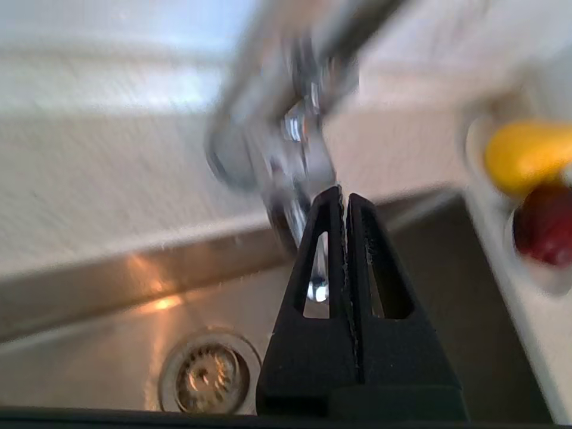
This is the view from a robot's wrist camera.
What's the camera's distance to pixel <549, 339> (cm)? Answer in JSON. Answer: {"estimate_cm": 38.5}
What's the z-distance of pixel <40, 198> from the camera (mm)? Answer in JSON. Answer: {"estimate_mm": 208}
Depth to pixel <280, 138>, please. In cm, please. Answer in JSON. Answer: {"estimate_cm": 22.4}
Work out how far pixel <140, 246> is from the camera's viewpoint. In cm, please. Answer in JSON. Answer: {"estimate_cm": 22.8}
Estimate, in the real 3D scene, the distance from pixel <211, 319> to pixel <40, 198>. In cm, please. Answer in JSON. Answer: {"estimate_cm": 27.3}
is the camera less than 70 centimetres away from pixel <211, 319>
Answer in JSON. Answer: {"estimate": true}
